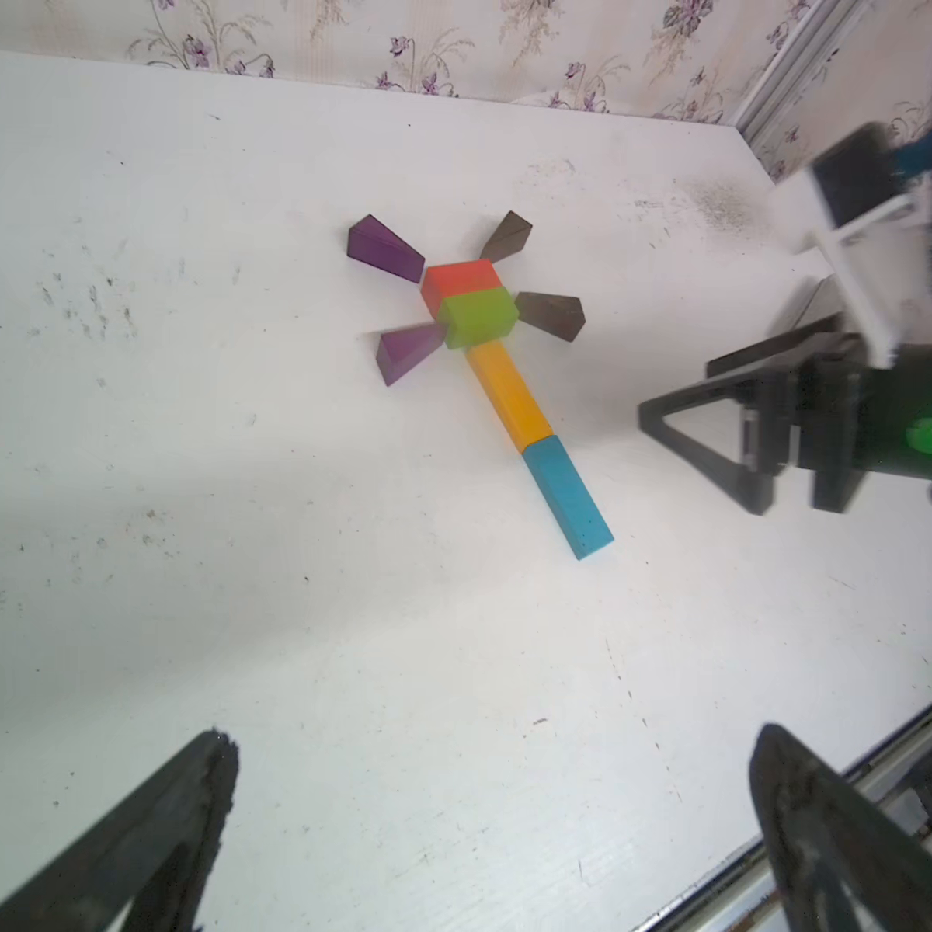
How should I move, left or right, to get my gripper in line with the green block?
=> left
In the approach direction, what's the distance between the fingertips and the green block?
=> 14.4 inches
